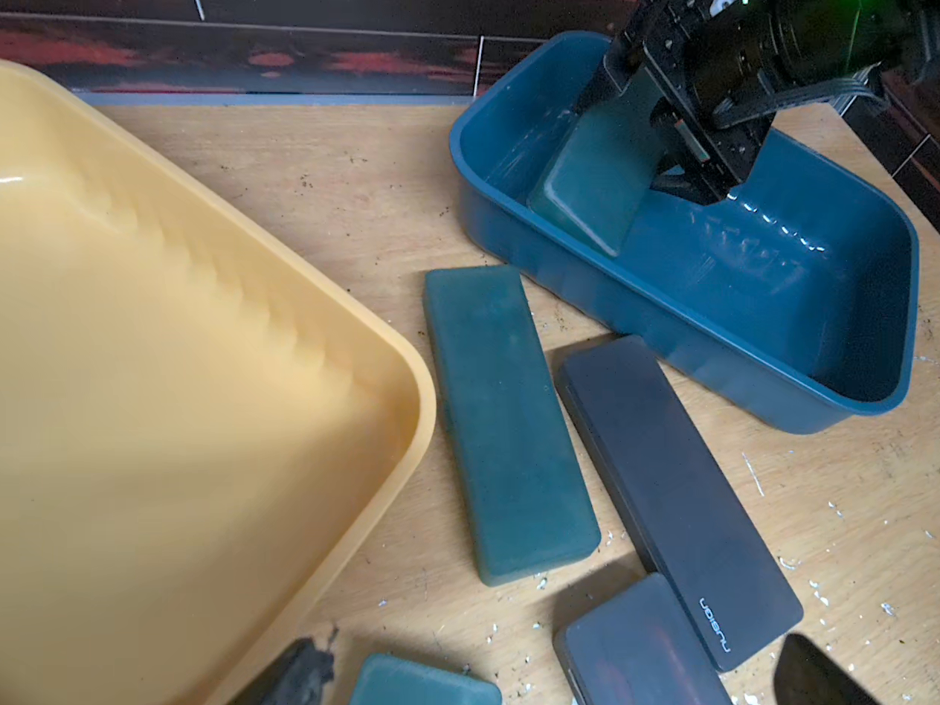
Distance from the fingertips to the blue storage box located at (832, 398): twenty-seven centimetres.
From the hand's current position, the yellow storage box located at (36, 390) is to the left.
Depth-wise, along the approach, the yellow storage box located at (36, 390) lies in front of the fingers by seventeen centimetres.
